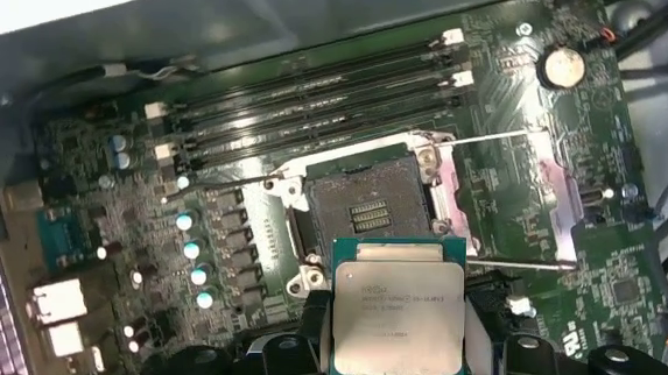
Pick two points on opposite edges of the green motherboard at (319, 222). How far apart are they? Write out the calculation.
Real size ~ 30.4 cm
Edges: (48, 267), (640, 169)
Apparent size = sqrt((640 - 48)**2 + (267 - 169)**2) = 600 px
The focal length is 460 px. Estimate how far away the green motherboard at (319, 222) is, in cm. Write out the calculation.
Depth = focal length * real size / apparent size = 460 * 30.4 / 600 = 23.3 cm
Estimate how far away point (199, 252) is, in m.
0.233
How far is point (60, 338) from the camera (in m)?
0.213
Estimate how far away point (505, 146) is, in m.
0.240
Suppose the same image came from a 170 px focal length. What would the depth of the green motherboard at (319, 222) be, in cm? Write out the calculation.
Depth = focal length * real size / apparent size = 170 * 30.4 / 600 = 8.6 cm
